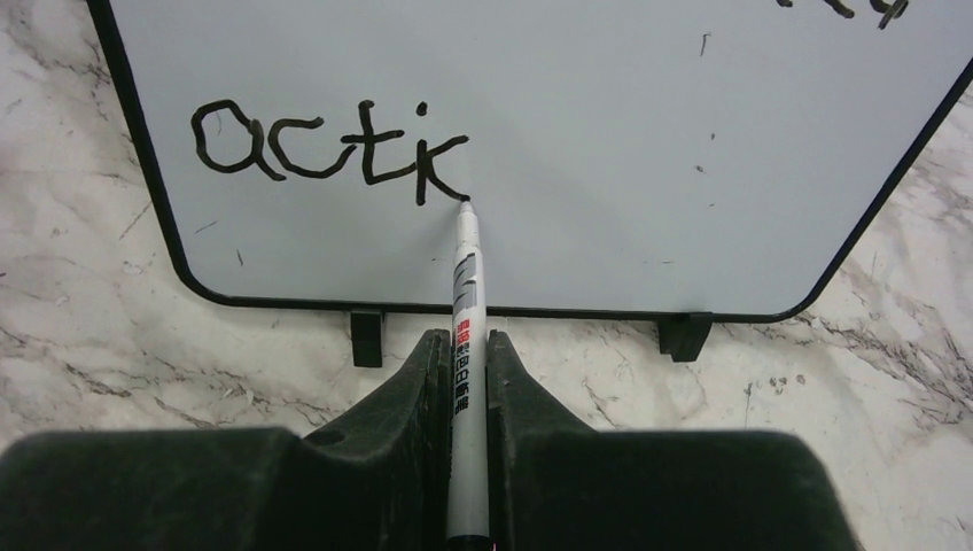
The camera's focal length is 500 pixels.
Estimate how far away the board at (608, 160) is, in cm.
19.4
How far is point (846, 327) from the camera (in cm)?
29.9
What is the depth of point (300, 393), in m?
0.23
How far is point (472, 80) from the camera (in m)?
0.17
